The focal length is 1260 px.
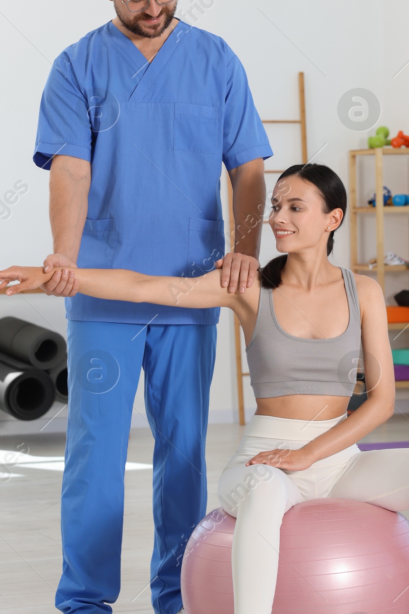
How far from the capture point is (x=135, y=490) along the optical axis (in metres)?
4.15

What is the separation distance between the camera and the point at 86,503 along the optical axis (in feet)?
7.81

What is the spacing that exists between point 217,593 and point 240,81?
39.1 inches

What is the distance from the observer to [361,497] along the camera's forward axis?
89.3 inches

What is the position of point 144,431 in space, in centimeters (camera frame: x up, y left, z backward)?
(-54, 26, -550)

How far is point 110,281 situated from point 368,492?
23.3 inches

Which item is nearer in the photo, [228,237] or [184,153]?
[184,153]

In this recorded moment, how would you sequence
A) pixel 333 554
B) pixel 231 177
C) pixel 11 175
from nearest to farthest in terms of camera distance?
pixel 333 554, pixel 231 177, pixel 11 175

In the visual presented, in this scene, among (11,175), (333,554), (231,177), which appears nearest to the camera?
(333,554)

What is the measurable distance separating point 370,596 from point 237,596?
25 centimetres

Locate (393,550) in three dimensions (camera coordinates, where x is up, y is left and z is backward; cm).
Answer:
(-42, -33, -220)

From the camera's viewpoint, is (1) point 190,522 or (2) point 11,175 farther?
(2) point 11,175

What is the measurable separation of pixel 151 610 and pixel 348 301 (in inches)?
34.6

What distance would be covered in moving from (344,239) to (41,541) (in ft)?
9.44

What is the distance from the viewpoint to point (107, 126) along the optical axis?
2.41 meters

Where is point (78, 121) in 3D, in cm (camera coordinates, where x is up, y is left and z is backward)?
(35, 24, -240)

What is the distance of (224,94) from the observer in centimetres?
248

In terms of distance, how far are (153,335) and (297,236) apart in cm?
34

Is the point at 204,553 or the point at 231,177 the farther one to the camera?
the point at 231,177

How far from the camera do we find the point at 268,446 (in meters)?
2.29

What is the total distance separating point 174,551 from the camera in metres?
2.50

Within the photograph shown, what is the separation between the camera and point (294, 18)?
5.74 m

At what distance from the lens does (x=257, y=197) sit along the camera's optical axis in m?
2.49
